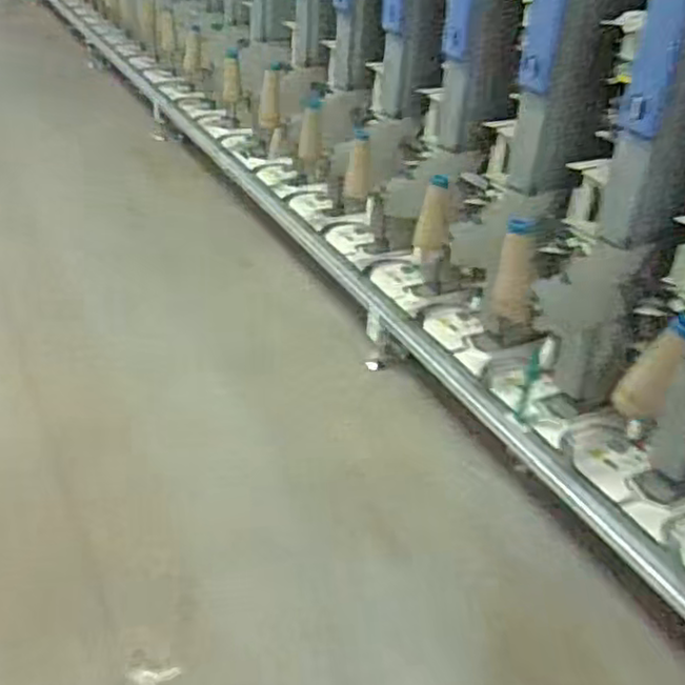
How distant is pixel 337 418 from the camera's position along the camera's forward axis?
226.1cm

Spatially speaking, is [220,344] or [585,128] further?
[220,344]

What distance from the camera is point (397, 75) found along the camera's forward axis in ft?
6.976

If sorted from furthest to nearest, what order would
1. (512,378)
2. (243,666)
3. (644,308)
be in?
(512,378), (644,308), (243,666)

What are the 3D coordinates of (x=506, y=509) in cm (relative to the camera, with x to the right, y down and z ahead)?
(42.5, 43.0, 188.4)

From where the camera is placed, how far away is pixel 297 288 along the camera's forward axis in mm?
2584

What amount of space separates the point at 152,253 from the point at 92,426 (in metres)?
0.990

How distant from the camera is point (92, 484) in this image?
184.6 centimetres

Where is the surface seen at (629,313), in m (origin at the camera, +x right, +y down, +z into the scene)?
(0.656, -0.068, 1.646)

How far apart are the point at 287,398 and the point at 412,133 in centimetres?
91.2

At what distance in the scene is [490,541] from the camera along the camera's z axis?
1870 mm

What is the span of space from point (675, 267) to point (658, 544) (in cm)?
57.7

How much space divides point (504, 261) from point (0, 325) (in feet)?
6.015

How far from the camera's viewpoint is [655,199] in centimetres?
149.0

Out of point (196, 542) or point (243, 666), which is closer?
point (243, 666)

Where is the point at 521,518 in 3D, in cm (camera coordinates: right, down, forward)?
(45.5, 44.4, 185.1)

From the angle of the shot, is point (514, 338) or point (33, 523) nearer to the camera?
point (33, 523)

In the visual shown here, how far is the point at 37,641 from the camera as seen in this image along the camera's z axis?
58.87 inches

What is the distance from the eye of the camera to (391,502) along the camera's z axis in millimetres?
2062

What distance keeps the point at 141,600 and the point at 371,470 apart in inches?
30.06

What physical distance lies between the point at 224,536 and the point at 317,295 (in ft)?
3.392

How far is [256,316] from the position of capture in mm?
2525

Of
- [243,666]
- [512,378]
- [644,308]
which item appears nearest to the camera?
[243,666]
